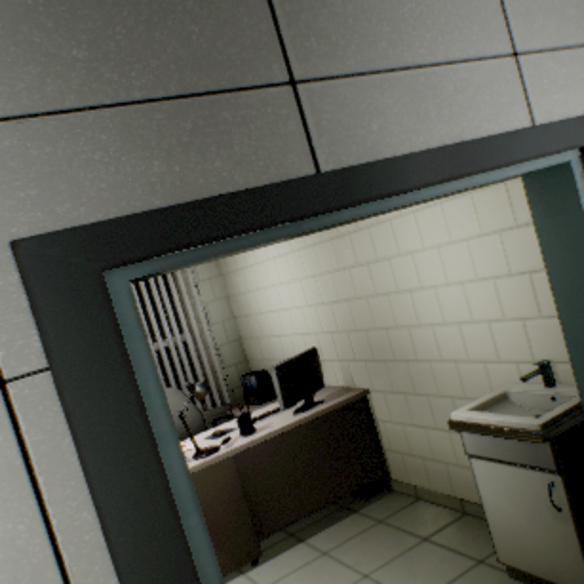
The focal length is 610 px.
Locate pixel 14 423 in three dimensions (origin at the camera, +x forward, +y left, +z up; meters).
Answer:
(1.14, 0.52, -0.25)

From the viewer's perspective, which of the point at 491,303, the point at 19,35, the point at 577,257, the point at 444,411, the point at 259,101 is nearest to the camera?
the point at 19,35

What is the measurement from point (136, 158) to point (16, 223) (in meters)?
0.28

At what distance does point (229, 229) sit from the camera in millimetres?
1363

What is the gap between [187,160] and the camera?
136 centimetres

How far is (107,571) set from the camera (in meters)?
1.19

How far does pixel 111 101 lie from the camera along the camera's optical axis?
50.9 inches

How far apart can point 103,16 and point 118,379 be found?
2.51 feet

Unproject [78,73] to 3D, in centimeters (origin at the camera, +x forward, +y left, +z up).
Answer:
(127, 44, 45)

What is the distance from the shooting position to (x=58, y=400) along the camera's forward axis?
3.89 feet

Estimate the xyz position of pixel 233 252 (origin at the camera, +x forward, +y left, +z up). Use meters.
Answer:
(1.39, 0.13, 0.09)

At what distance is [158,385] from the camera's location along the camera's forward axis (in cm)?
128

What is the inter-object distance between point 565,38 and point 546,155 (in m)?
0.44

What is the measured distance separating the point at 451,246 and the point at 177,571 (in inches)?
110

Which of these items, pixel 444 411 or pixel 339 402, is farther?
pixel 339 402

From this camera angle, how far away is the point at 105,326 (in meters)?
1.22

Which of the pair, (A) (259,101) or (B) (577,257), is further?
(B) (577,257)

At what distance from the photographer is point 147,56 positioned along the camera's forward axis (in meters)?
1.34

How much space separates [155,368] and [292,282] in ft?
13.7

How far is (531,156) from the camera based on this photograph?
185cm

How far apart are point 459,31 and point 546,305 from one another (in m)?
1.81

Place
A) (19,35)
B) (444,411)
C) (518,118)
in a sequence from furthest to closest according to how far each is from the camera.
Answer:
1. (444,411)
2. (518,118)
3. (19,35)

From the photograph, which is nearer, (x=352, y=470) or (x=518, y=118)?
(x=518, y=118)
